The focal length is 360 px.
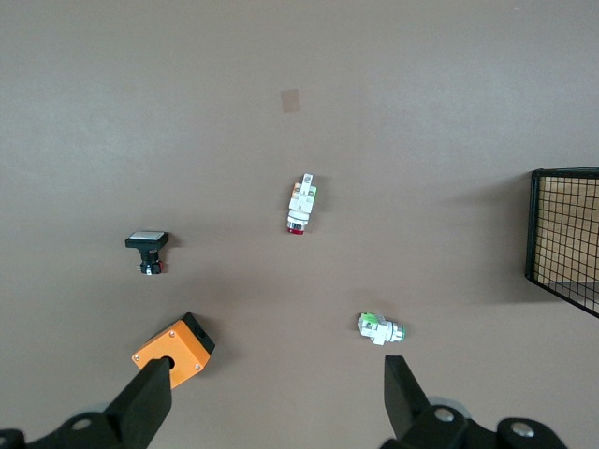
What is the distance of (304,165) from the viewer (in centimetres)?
50.2

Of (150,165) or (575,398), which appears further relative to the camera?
(575,398)

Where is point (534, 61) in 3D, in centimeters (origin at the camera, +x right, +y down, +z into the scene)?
(30.2, -21.7, 46.6)

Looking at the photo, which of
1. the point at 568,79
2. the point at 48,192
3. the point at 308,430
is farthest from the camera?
the point at 308,430

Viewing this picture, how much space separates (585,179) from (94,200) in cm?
66.8

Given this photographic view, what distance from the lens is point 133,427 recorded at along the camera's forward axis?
0.118m

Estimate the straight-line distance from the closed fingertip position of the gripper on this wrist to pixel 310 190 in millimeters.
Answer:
335

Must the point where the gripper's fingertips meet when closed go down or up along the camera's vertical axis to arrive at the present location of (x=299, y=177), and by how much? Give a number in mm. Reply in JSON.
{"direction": "up", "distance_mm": 134}

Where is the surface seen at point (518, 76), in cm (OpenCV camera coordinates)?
(28.2, -20.0, 47.0)

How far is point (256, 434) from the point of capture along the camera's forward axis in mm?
585

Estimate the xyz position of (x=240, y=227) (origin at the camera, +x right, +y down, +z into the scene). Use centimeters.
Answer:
(-9.0, -0.1, 52.2)

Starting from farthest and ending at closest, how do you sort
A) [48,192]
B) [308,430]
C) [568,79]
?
[308,430] → [48,192] → [568,79]

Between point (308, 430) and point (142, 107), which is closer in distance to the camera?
point (142, 107)

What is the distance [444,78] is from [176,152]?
1.232 feet

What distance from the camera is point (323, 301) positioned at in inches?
21.19

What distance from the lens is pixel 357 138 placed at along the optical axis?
19.40 inches

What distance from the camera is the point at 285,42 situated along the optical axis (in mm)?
474

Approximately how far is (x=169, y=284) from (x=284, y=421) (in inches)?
11.18

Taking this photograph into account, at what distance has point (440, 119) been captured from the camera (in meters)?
0.484

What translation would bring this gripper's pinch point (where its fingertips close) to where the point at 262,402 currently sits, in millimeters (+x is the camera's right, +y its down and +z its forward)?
(-53, 214, 409)

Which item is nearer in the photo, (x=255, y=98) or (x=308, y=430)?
(x=255, y=98)

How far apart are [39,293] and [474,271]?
2.152ft

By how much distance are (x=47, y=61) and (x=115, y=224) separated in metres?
0.238

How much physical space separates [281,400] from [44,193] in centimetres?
47.5

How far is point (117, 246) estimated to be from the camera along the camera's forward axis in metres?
0.535

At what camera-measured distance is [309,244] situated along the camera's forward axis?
523 millimetres

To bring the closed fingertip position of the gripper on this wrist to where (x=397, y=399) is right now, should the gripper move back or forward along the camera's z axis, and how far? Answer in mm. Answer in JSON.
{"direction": "back", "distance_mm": 36}
